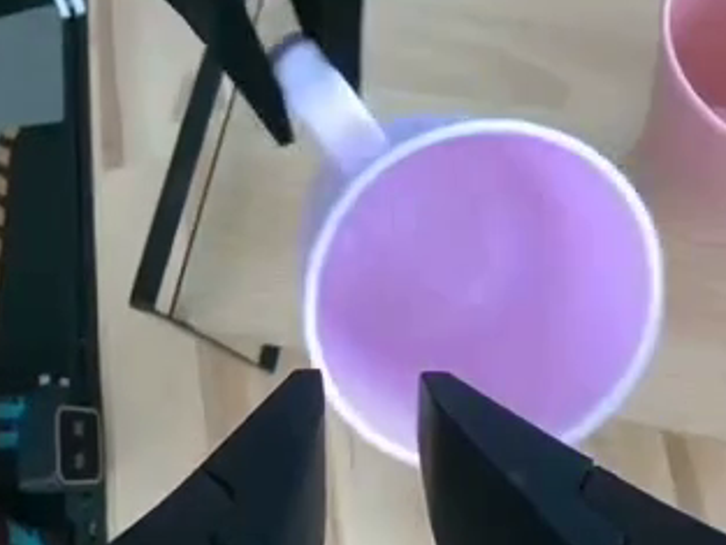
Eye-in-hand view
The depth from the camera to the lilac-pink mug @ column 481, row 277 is 22.3 cm.
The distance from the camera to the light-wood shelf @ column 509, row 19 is 32.4 cm.
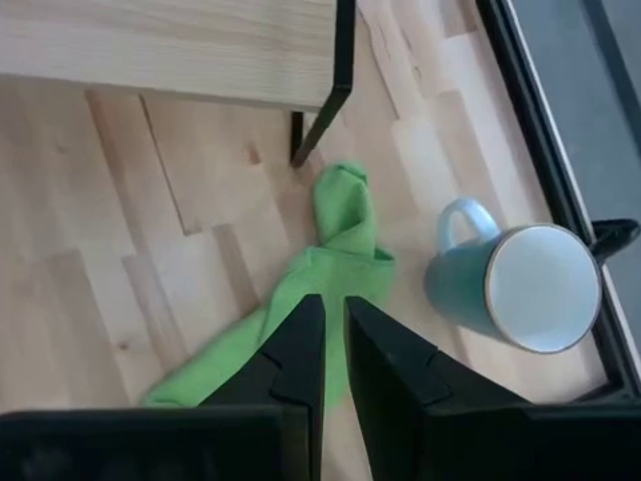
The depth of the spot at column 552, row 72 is 151.3 cm.
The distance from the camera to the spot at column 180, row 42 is 25.1 cm.
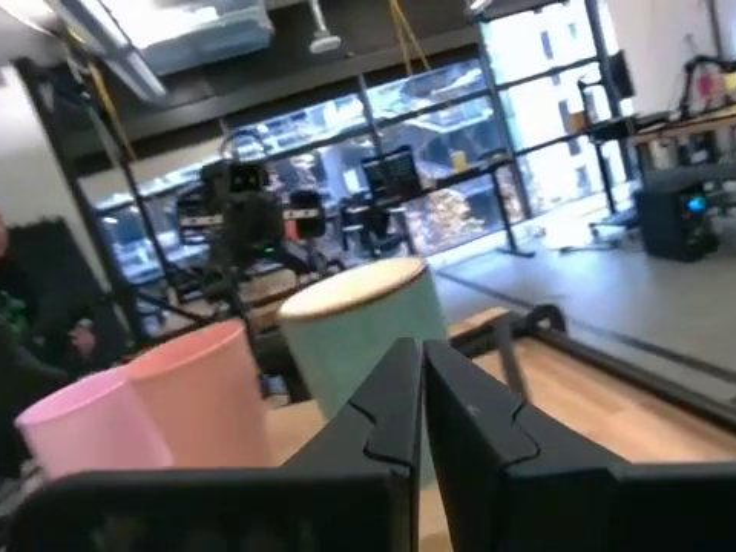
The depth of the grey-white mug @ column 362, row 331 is 25.2 cm.
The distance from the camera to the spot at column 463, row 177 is 506.7 cm.
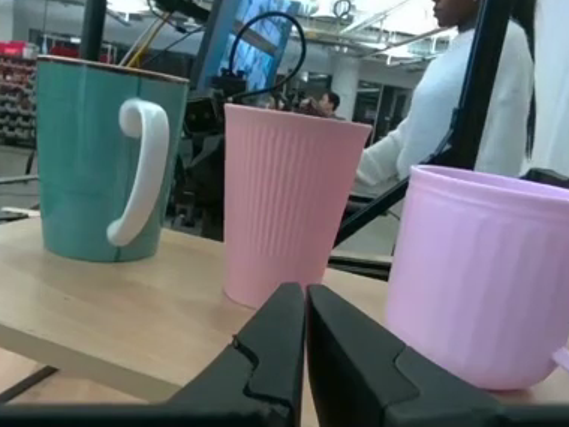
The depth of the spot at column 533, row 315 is 21.7 cm.
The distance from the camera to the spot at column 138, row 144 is 29.3 cm.
